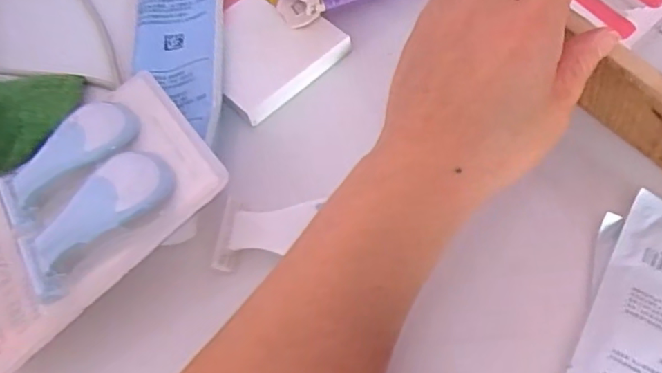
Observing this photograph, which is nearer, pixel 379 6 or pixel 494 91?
pixel 494 91

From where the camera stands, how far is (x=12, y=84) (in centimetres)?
33.2

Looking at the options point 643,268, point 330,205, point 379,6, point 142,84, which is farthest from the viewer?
point 379,6

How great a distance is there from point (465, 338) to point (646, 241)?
0.346 ft

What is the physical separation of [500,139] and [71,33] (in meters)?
0.432

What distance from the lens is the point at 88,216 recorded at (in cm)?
26.1

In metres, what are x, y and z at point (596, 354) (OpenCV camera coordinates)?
(0.122, 0.077, 0.250)

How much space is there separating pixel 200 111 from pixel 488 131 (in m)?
0.165

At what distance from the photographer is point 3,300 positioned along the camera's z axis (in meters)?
0.280

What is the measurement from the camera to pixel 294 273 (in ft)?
0.740

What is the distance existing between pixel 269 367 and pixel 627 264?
0.183 meters

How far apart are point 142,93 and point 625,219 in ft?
0.866

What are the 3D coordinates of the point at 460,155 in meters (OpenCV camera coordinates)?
(0.053, -0.013, 0.222)

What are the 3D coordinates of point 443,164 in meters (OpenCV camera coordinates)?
(0.046, -0.009, 0.223)

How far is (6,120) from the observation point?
1.072 ft

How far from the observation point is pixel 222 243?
29.3 cm

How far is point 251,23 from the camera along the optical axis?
35.8cm

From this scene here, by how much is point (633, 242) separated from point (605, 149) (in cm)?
5.8

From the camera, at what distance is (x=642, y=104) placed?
267mm

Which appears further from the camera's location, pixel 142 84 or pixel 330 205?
pixel 142 84

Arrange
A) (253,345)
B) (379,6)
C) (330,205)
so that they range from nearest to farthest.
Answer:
(253,345), (330,205), (379,6)

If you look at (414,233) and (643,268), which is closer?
(414,233)

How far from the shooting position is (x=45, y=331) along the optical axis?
0.260 meters
